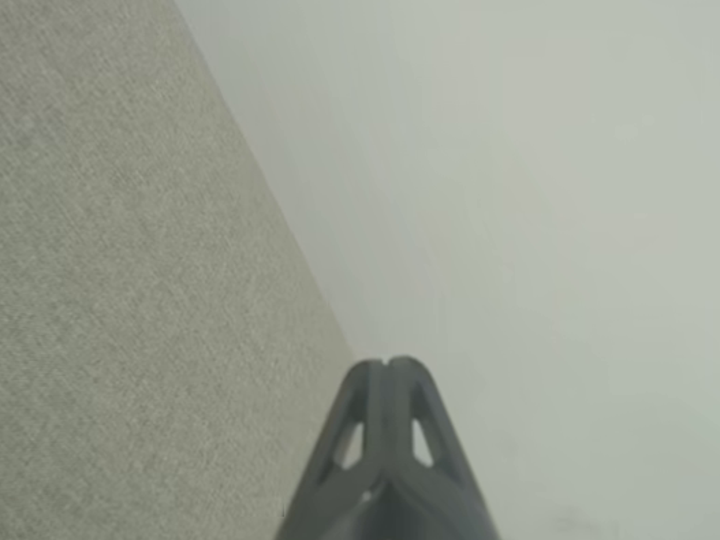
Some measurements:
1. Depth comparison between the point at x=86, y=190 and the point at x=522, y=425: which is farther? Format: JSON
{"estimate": "point at x=522, y=425"}
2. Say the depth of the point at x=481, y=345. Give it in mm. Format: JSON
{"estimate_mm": 721}
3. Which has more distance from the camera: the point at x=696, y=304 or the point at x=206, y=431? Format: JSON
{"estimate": "point at x=696, y=304"}
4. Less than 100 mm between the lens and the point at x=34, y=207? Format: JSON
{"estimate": false}
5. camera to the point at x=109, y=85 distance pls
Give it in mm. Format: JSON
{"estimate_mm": 273}
